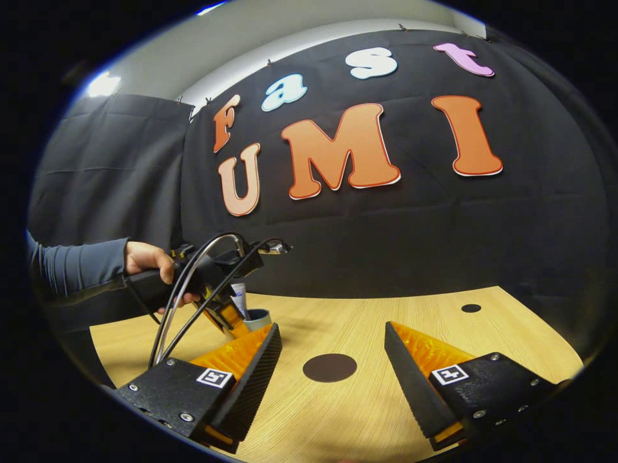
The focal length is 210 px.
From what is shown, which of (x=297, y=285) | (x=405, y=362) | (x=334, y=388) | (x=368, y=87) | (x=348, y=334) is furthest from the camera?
(x=297, y=285)

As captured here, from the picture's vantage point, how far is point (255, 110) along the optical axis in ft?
2.441

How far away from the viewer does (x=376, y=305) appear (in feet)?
1.780

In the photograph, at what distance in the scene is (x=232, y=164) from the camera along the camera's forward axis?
0.845 metres

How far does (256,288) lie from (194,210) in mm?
580

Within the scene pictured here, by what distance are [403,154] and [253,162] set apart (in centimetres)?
56.5

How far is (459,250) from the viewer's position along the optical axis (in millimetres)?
448

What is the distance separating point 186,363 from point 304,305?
2.034ft

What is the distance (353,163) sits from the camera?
0.555 m

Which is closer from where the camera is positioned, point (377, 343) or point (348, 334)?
point (377, 343)

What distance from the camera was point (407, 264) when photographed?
0.534m

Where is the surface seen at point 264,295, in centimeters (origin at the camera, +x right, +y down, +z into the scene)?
(-19.7, 31.0, 83.5)

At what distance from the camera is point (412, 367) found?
73mm

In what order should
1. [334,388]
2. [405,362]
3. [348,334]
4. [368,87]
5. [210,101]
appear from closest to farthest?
[405,362] → [334,388] → [348,334] → [368,87] → [210,101]

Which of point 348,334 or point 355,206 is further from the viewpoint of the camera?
point 355,206

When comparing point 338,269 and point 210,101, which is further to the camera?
point 210,101

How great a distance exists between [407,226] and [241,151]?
2.447 feet

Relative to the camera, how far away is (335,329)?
43.8cm

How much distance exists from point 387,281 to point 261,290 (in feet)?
1.751

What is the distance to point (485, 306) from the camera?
12.81 inches

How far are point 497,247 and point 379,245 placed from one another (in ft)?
1.166

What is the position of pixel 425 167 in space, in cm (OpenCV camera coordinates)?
(30.2, -19.5, 45.5)

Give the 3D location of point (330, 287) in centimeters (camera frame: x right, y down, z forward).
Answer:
(7.1, 21.5, 67.7)
